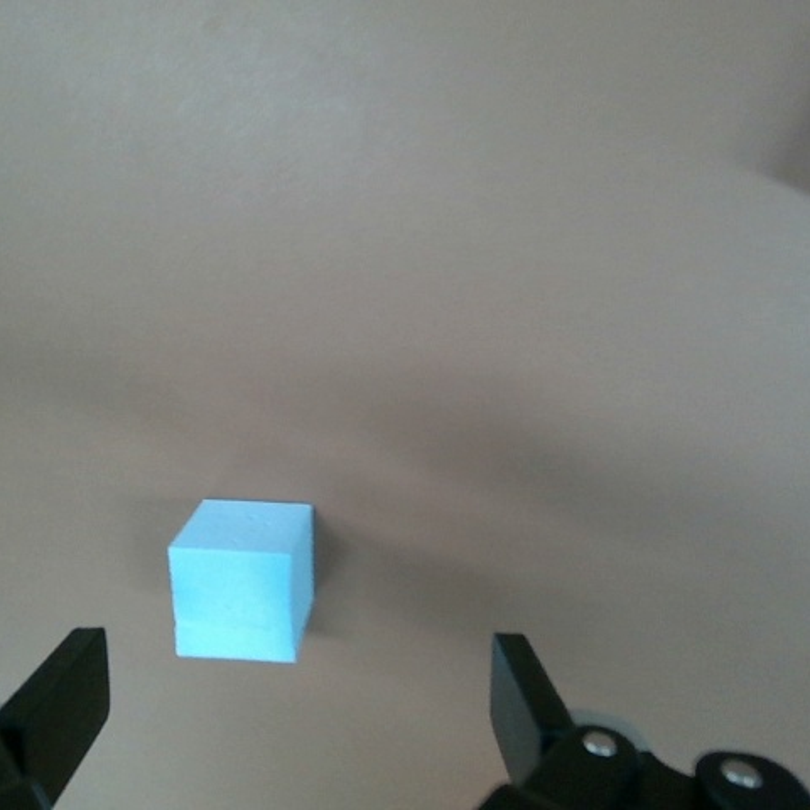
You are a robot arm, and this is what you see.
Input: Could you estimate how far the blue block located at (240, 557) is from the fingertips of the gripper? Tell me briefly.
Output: Something like 13.9 centimeters.
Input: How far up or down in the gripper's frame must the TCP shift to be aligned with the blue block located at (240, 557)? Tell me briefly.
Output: Go 2.4 centimeters down.
